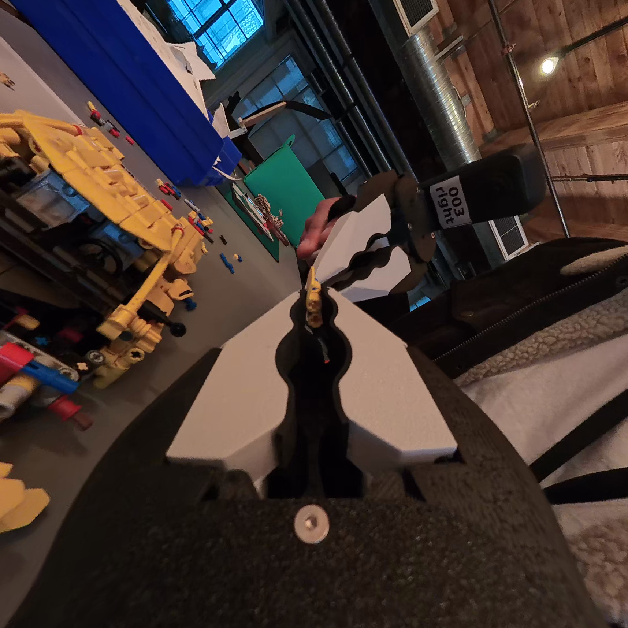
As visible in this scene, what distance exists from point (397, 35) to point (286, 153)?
2.775m

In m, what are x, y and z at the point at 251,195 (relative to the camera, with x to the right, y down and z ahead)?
(-0.279, -0.529, 1.331)

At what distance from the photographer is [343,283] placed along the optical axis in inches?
7.09

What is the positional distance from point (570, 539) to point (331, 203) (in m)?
0.270

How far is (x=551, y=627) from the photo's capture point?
38 mm

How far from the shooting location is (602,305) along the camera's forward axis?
0.810ft

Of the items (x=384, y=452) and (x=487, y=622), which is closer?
(x=487, y=622)

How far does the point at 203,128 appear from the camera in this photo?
0.426m

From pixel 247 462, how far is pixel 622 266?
1.077 feet

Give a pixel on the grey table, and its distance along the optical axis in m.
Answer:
[233, 294], 0.384 m

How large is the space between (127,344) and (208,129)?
0.398m

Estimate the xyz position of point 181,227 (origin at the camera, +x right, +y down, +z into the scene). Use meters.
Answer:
(-0.082, -0.053, 0.183)

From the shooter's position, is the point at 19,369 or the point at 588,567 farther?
the point at 588,567

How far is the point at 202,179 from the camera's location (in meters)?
0.459

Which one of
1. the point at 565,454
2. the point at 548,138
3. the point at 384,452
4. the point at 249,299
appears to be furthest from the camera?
the point at 548,138

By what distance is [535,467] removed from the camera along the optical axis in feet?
0.692

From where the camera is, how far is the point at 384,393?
78 millimetres

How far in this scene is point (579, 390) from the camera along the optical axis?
0.754 ft
